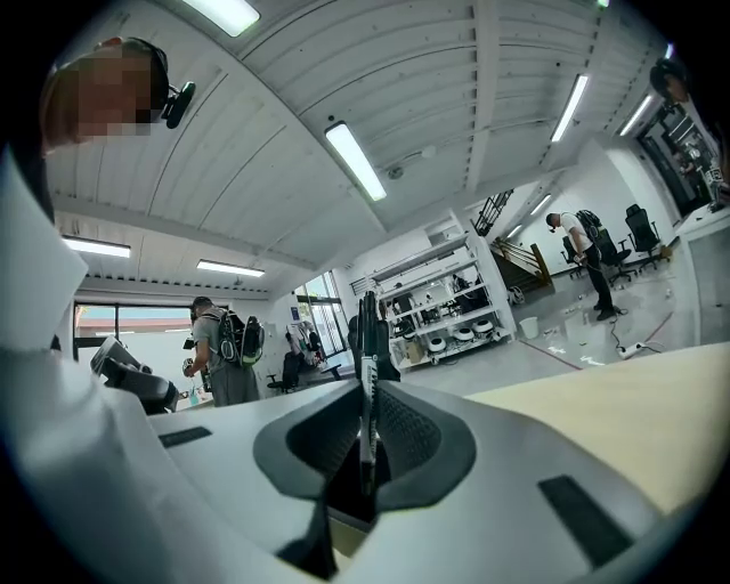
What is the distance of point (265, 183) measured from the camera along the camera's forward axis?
1.63 m

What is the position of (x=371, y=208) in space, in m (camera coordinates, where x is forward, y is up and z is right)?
(2.599, 1.421, 0.056)

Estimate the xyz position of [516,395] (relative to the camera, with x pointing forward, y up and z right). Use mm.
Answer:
(262, -207, 309)

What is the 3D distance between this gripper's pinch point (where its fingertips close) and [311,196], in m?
2.58

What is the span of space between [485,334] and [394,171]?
8.757 ft

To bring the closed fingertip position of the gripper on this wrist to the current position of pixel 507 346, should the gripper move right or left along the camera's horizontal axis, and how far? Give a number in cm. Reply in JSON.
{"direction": "right", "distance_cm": 212.8}

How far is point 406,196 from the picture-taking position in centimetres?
274.0

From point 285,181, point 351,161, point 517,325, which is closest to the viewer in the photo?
point 351,161

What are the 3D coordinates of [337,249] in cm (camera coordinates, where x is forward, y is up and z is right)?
(379.3, 106.4, -69.6)

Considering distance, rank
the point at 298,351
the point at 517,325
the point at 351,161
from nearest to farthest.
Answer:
the point at 351,161, the point at 517,325, the point at 298,351

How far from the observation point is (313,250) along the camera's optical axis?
3.48 m

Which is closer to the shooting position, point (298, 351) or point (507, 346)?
point (507, 346)

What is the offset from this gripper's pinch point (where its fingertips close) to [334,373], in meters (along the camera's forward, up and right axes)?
(1.464, -0.697, -0.312)

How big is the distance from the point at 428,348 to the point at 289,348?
3.74 metres

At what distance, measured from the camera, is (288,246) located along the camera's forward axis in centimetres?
303.6

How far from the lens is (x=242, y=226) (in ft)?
6.88

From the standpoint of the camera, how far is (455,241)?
2.65 m

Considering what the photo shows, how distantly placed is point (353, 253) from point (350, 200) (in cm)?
143.2

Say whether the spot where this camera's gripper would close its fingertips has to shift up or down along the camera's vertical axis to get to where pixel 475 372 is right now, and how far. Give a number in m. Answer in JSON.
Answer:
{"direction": "down", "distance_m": 0.947}

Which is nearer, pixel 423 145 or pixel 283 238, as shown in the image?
pixel 423 145

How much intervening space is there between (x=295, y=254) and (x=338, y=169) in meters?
2.19

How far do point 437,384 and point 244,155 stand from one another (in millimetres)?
3471

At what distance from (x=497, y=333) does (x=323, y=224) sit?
337.1 centimetres

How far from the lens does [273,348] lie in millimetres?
3967

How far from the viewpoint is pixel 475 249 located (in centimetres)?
268.8

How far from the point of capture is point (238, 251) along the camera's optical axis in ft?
7.49

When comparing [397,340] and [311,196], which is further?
[397,340]
